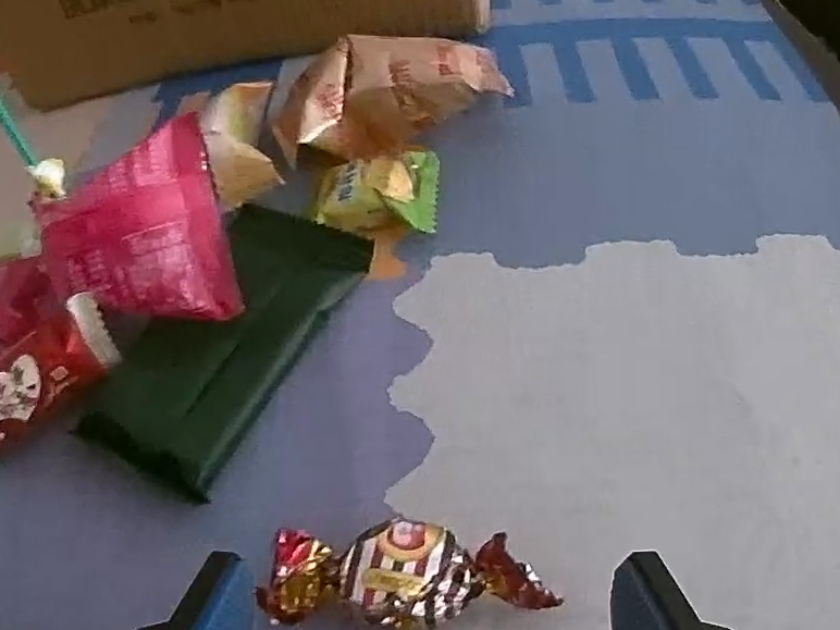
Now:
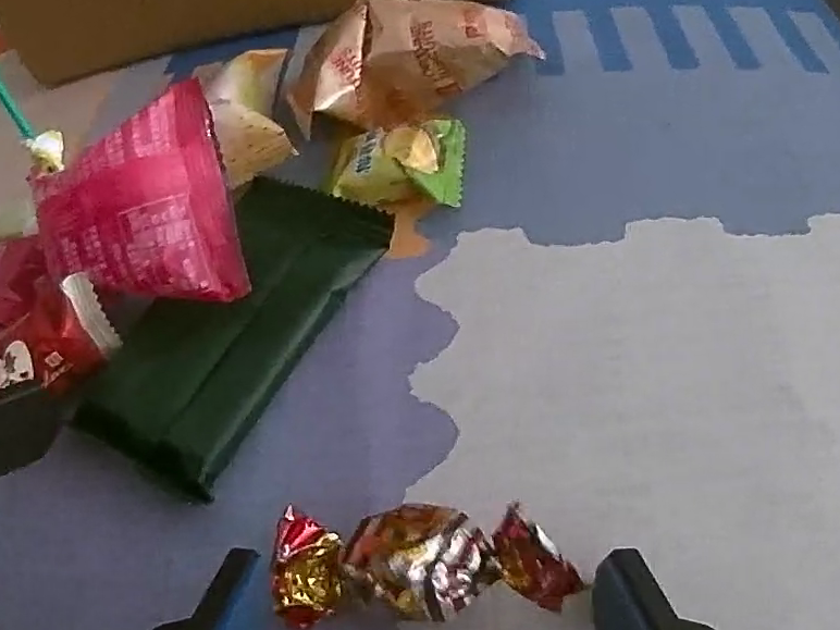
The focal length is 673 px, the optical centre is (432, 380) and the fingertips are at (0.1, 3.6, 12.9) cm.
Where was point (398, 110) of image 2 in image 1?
[377, 142]
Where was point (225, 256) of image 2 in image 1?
[220, 278]
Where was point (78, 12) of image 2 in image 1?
[72, 40]
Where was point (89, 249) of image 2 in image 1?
[93, 271]
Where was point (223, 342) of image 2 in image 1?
[218, 358]
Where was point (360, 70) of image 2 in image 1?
[342, 104]
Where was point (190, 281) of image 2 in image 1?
[188, 301]
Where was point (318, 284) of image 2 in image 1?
[304, 304]
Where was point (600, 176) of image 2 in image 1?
[564, 202]
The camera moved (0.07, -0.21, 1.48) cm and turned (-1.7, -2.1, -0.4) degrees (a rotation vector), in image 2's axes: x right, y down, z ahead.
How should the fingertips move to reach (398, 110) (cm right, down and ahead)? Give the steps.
Match in image 1: (377, 142)
Lens distortion: too large to triangulate
Depth by eye ≈ 18.4 cm
Right of the camera ≈ -1.0 cm
Down from the camera ≈ -7.8 cm
From the fingertips = (right, down, depth) - fingertips = (-1.0, -7.8, 18.4) - (0.1, 3.6, 12.9) = (-1.1, -11.4, 5.5) cm
Between the fingers? no
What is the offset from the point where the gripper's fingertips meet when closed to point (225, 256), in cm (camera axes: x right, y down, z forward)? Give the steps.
Match in image 1: (220, 278)
Lens distortion: small
Corrected for the turn = (220, 278) rotated by (1.7, 2.1, 0.4) degrees = (247, 257)
Parallax in x = 247 - 225 = 22 px
Pixels from centre = 247 - 432 = -185 px
Depth = (focal length · move right - pixels from centre · move ahead) / parallax = (673 · 0.07 - (-185) · 1.48) / 22 = (47.11 - (-273.8)) / 22 = 320.91 / 22 = 14.6 cm
Right of the camera ≈ -4.7 cm
Down from the camera ≈ -2.8 cm
From the fingertips = (right, down, depth) - fingertips = (-4.7, -2.8, 14.6) - (0.1, 3.6, 12.9) = (-4.8, -6.4, 1.7) cm
Between the fingers? no
